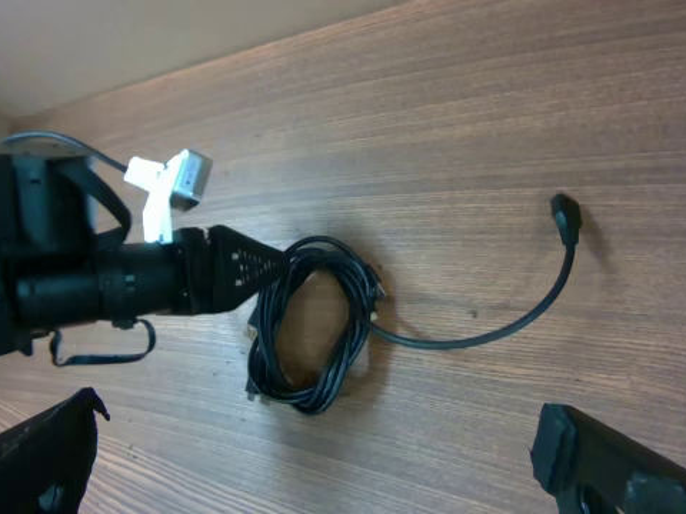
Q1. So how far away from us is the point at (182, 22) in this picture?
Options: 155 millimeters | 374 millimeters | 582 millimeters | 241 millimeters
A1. 582 millimeters

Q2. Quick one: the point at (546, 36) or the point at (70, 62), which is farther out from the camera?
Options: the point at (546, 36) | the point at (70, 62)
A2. the point at (70, 62)

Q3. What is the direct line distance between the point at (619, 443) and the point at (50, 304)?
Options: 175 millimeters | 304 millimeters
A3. 304 millimeters

